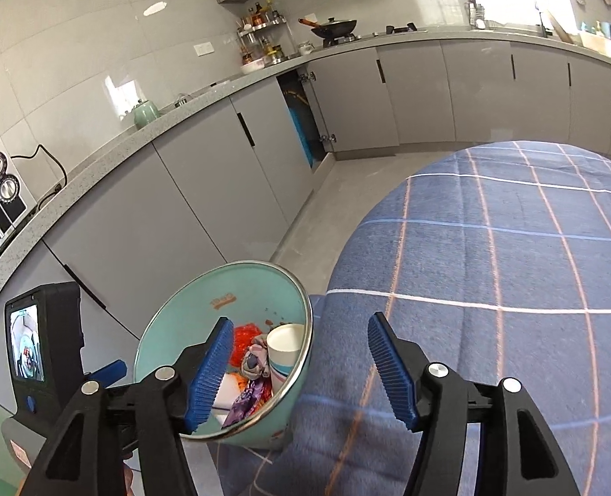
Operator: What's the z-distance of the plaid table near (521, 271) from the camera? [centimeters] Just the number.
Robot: 18.0
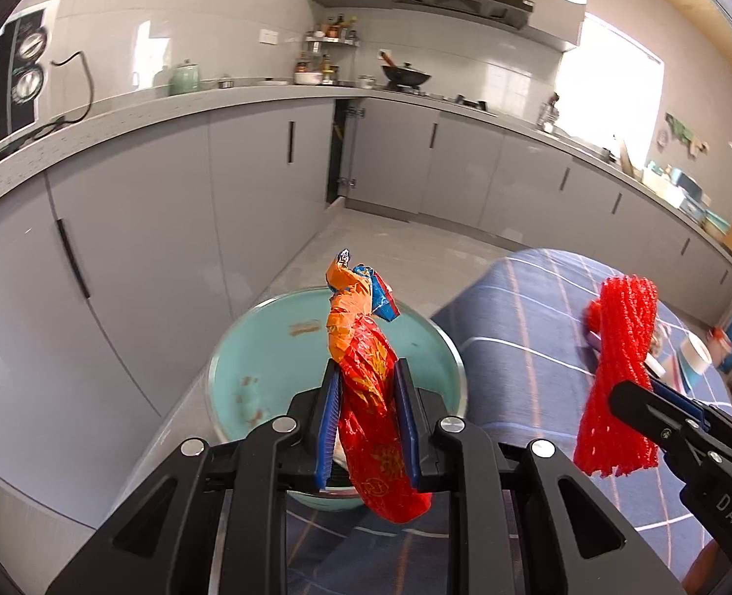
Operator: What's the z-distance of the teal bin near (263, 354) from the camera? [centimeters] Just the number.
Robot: 31.7
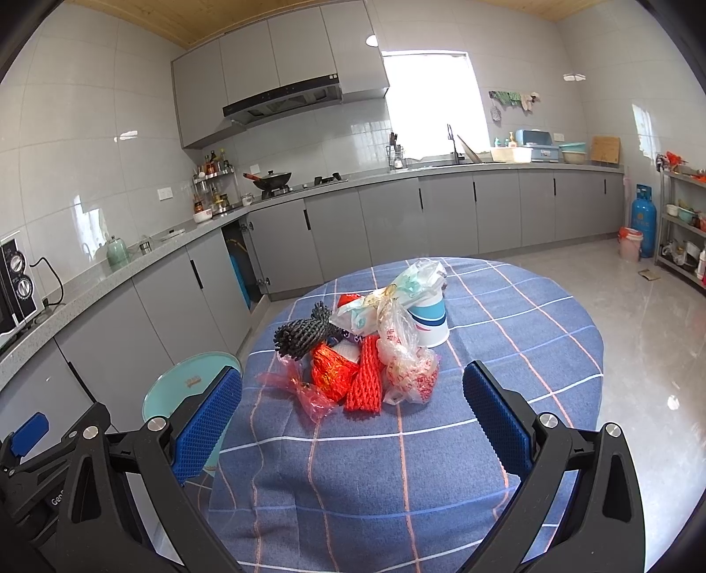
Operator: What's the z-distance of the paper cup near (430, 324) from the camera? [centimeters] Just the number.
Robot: 37.1
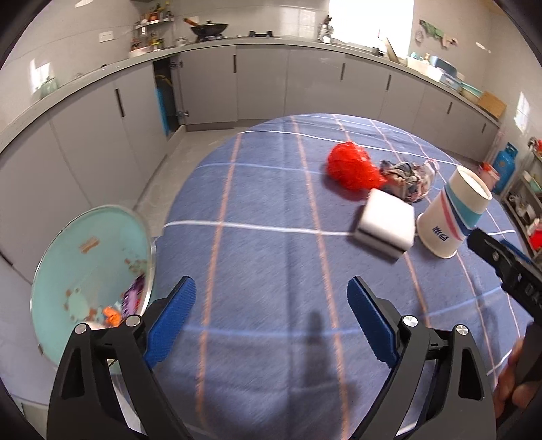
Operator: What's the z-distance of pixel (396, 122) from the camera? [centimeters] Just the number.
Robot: 153.9
